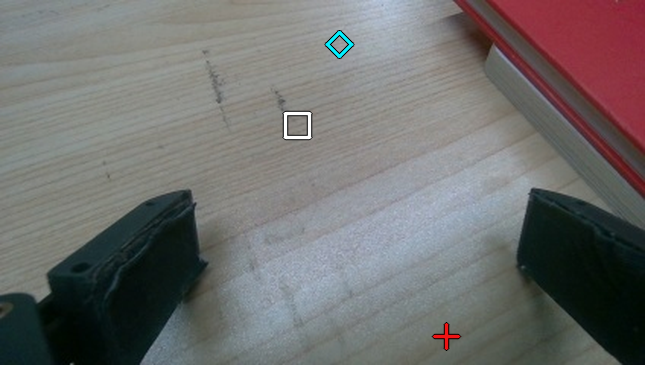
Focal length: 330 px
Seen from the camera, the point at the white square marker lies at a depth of 5 inches.
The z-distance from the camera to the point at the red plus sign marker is 3 inches.
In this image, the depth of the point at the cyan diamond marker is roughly 5 inches.
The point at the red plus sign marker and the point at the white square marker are 3 inches apart.
